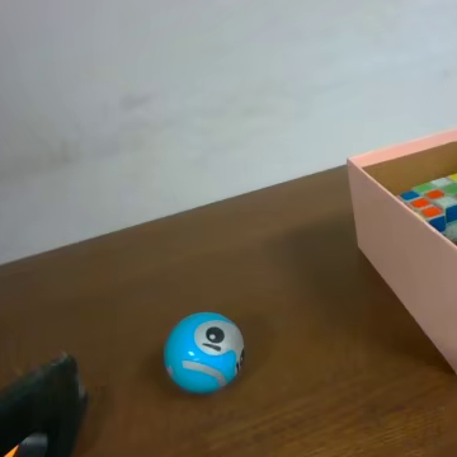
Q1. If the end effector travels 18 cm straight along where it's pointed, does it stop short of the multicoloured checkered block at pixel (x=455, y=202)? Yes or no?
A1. Yes.

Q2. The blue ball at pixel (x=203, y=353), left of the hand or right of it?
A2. left

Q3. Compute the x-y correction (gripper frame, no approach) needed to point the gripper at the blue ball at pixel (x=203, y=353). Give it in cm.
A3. left: 5.4, then down: 12.9

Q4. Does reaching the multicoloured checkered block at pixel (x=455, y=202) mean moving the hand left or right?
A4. right

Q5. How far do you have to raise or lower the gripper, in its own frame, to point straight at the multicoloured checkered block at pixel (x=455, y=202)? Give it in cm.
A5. down: 6.7

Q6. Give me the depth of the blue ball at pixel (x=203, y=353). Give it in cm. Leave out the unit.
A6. 28.3

